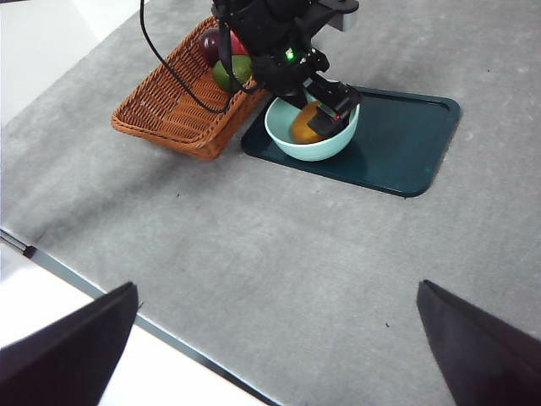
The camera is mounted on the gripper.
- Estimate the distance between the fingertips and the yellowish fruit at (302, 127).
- 38.0 centimeters
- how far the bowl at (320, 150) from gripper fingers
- 34.5 centimeters
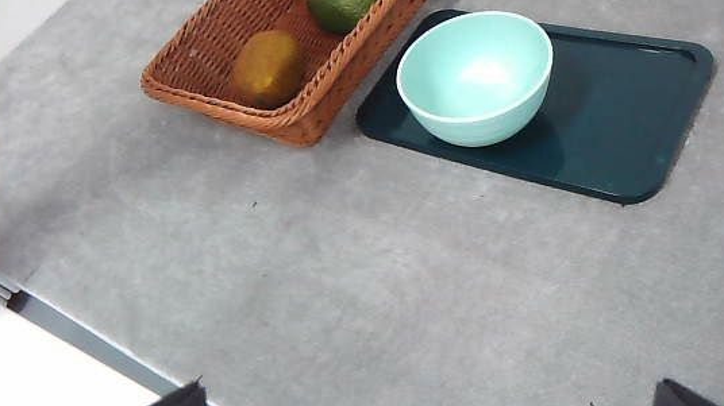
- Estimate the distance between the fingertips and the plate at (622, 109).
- 41.0 centimeters
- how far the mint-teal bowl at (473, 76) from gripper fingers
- 43.3 centimeters
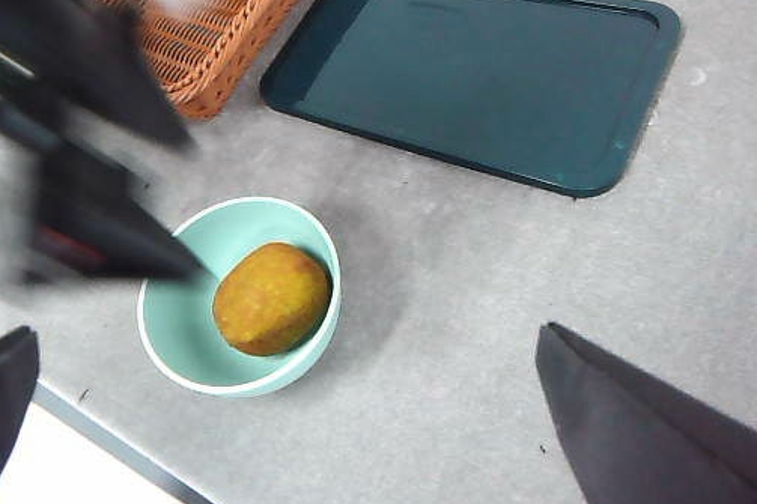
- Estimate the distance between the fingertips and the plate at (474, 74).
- 39.6 centimeters
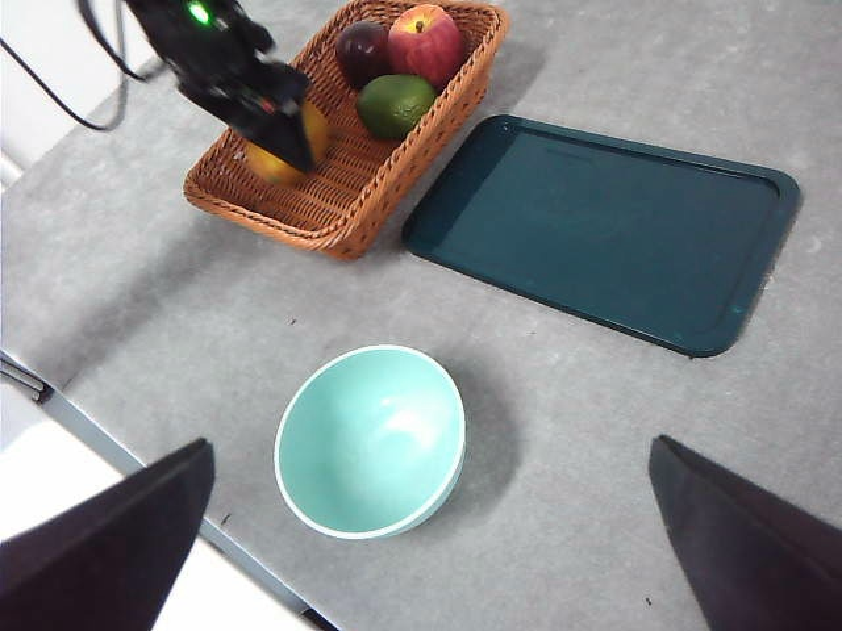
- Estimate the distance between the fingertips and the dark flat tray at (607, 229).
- 36.2 centimeters
